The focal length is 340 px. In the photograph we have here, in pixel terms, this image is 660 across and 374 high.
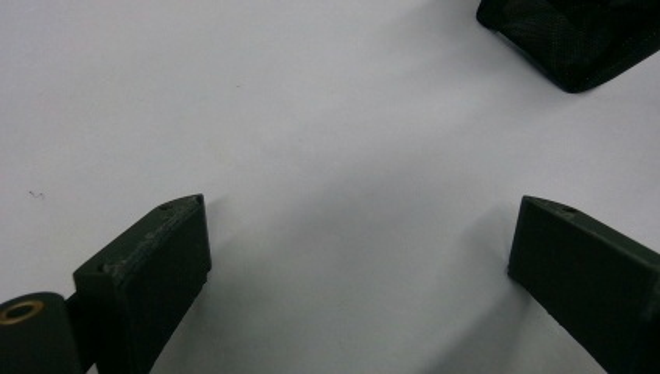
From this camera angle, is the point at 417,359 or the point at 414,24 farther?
the point at 414,24

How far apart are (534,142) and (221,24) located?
139 millimetres

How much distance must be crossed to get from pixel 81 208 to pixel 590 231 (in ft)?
0.430

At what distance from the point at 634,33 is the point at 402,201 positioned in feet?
0.296

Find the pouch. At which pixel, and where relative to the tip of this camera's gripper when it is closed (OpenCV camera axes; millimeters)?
[572,39], offset (77, -60, 6)

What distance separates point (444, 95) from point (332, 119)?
0.148ft

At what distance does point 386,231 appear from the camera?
101 millimetres

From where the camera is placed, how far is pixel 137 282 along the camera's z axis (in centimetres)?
6.1

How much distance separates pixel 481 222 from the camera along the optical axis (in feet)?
0.335

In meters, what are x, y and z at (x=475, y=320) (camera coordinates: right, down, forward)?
(0.042, 0.038, 0.096)

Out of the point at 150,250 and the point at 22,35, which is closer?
the point at 150,250

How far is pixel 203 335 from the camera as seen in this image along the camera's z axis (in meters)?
0.085

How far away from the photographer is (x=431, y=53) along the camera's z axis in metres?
0.142

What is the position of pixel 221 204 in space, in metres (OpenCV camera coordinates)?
(-0.032, 0.005, 0.100)

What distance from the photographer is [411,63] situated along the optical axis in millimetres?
140

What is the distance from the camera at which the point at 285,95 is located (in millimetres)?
133

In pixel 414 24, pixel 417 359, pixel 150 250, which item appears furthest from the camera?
pixel 414 24

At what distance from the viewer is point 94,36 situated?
0.147m
